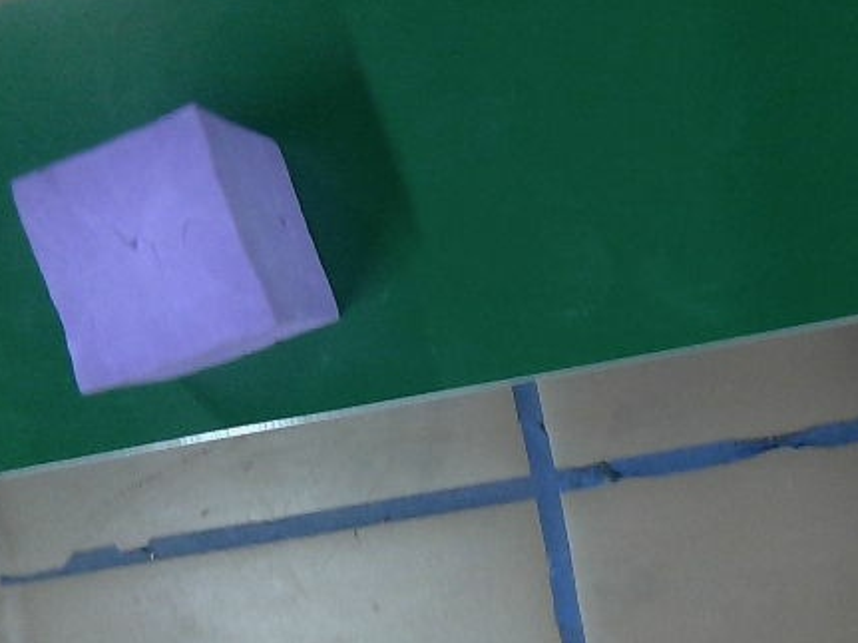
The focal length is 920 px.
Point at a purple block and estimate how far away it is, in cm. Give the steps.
Pixel: (166, 231)
Edges: (50, 290), (297, 201)
Size in the image = sqrt((297 - 50)^2 + (290 - 201)^2) = 263 px
True size ≈ 7.7 cm
Distance = focal length * true size / size in the image = 920 * 7.7 / 263 = 26.9 cm
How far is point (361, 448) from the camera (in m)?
0.387
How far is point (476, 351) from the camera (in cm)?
29.7
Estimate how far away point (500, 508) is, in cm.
38.5
